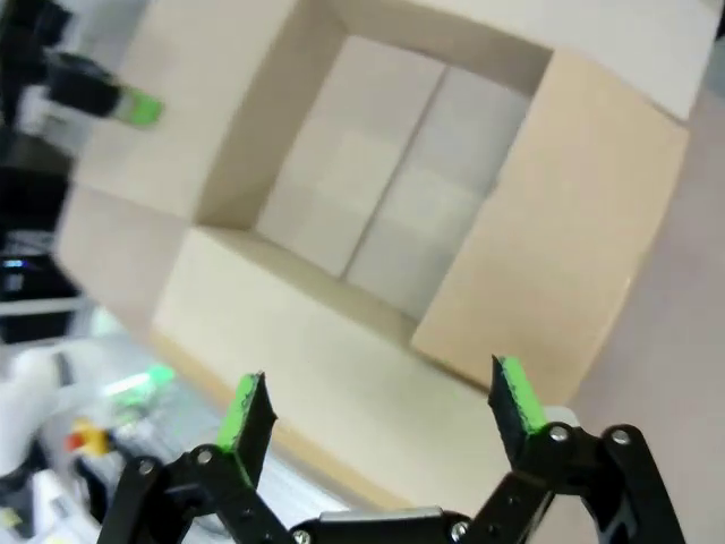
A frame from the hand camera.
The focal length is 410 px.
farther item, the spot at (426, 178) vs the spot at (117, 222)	The spot at (117, 222)
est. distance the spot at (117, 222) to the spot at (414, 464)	516 mm
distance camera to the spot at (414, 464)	289 mm
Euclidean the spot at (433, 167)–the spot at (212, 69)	225 mm
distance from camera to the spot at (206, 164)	328 mm
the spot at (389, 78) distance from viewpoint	398 mm
